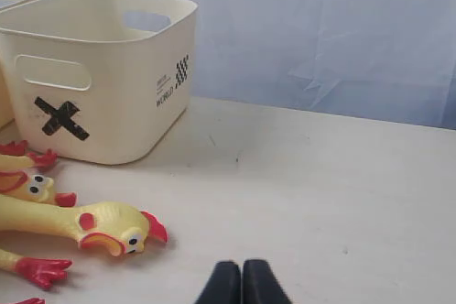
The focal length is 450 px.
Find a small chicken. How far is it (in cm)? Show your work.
Pixel: (16, 184)
Edge pixels: (13, 196), (15, 171)
Apparent span = √((15 − 13)² + (196 − 171)²) = 25 px
Real span ≈ 2.2 cm
Distance from the camera = focal length × real span ÷ apparent span = 450 × 2.2 ÷ 25 = 39.6 cm
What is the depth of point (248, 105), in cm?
69.5
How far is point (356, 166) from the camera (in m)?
0.554
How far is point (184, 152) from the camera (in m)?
0.556
